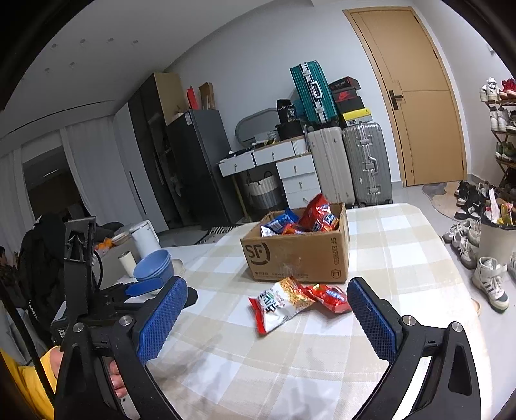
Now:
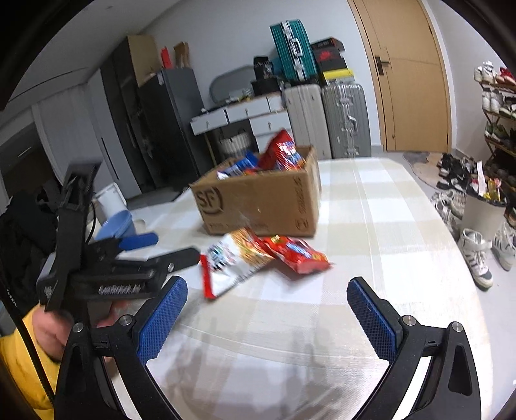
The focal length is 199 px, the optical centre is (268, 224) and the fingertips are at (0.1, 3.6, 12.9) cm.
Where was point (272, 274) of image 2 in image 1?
[313, 314]
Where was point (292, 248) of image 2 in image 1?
[331, 294]
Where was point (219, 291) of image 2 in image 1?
[270, 328]
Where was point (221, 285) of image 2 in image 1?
[272, 323]
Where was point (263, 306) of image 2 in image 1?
[306, 339]
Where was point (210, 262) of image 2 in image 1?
[262, 305]
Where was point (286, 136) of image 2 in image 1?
[322, 199]
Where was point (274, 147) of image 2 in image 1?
[313, 209]
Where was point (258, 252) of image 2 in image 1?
[302, 297]
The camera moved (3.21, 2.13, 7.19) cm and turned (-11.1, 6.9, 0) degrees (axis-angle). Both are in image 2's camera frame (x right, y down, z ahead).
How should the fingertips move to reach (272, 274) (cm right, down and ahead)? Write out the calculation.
Same point in image 1: (313, 314)
Lens distortion: too large to triangulate
Estimated depth ≈ 28.0 cm
Right of the camera ≈ 0.6 cm
Down from the camera ≈ 7.2 cm
Offset = (right, down, depth) - fingertips = (0.6, 7.2, 28.0) - (0.1, 3.6, 12.9) = (0.5, 3.6, 15.1) cm
Between the fingers? no
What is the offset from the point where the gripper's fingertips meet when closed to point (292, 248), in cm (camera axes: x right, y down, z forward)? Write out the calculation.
Same point in image 1: (331, 294)
Lens distortion: too large to triangulate
Estimated depth ≈ 24.5 cm
Right of the camera ≈ 3.1 cm
Down from the camera ≈ 3.0 cm
Offset = (right, down, depth) - fingertips = (3.1, 3.0, 24.5) - (0.1, 3.6, 12.9) = (3.0, -0.6, 11.6) cm
Between the fingers? no
